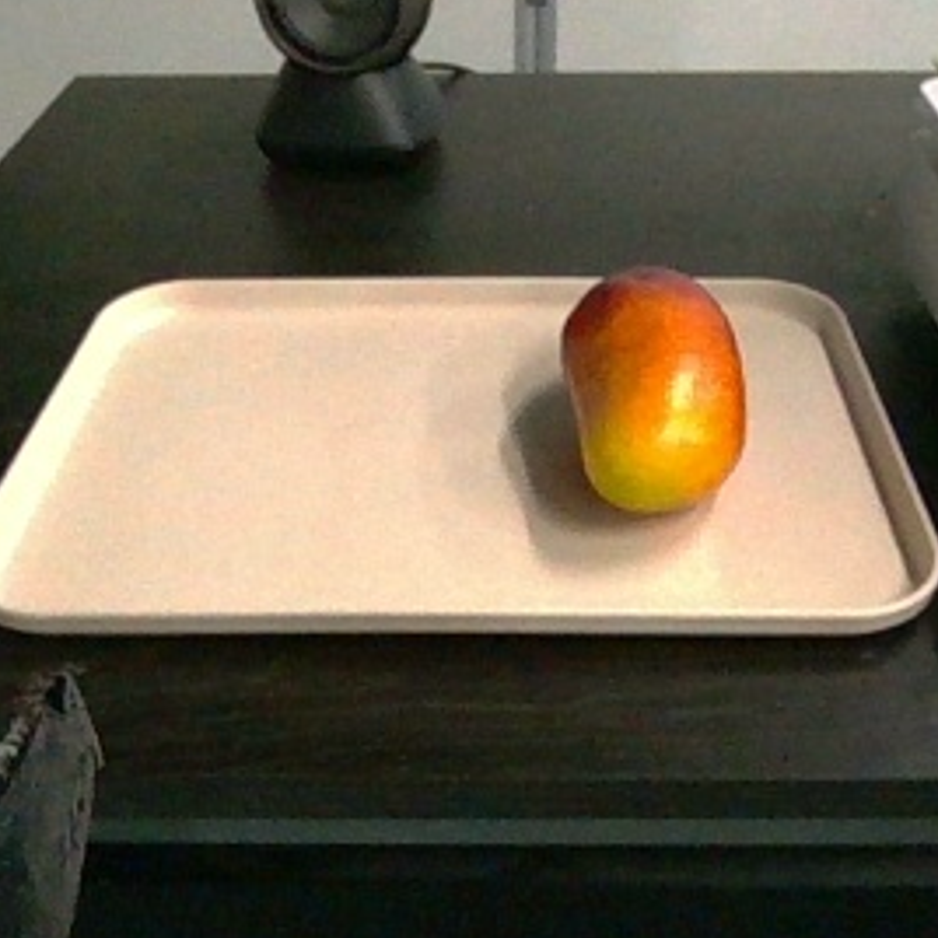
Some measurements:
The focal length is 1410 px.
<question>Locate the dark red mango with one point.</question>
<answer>656,393</answer>
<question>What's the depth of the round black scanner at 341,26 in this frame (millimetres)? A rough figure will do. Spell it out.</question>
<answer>seven hundred twenty-seven millimetres</answer>
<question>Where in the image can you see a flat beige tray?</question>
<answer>327,474</answer>
